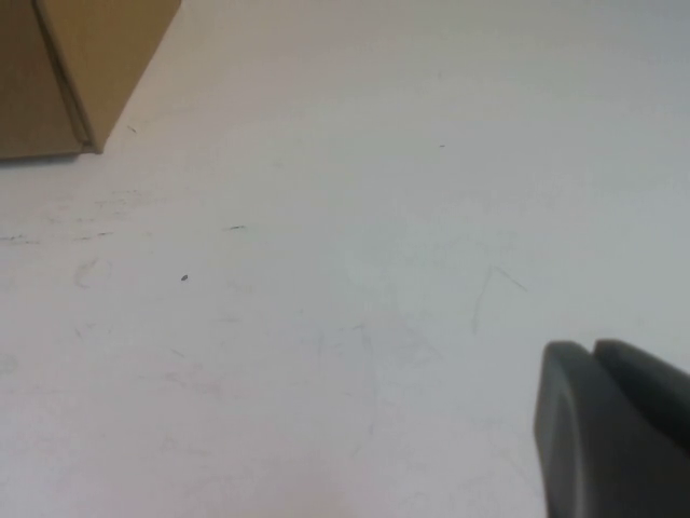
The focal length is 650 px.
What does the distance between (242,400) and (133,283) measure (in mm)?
110

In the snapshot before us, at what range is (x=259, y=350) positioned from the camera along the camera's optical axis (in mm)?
306

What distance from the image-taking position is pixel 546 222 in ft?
1.17

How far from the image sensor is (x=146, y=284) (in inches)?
13.85

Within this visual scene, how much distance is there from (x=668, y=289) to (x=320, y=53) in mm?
365

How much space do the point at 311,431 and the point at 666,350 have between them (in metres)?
0.16

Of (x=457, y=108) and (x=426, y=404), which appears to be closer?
(x=426, y=404)

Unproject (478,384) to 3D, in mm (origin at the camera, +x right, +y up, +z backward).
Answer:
(61, -48, -278)

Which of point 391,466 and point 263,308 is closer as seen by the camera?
point 391,466

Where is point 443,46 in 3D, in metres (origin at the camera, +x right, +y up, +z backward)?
(0.091, 0.190, -0.548)

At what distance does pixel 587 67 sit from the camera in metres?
0.49

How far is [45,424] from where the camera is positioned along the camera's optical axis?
11.27 inches

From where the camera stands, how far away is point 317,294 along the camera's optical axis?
1.087 ft

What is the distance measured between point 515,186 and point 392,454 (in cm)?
19.7

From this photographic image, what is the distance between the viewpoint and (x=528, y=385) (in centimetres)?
27.4

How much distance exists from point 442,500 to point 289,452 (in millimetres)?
63

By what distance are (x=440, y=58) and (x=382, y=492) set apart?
0.39 metres

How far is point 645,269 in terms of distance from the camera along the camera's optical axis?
321 millimetres

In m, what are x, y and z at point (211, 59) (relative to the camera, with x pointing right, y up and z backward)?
(-0.109, 0.189, -0.578)

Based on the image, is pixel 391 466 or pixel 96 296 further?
pixel 96 296

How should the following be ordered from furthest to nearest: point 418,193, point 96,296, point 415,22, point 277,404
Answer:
1. point 415,22
2. point 418,193
3. point 96,296
4. point 277,404

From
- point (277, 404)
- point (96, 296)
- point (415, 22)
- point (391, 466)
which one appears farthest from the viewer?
point (415, 22)

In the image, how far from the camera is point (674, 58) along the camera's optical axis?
1.606ft
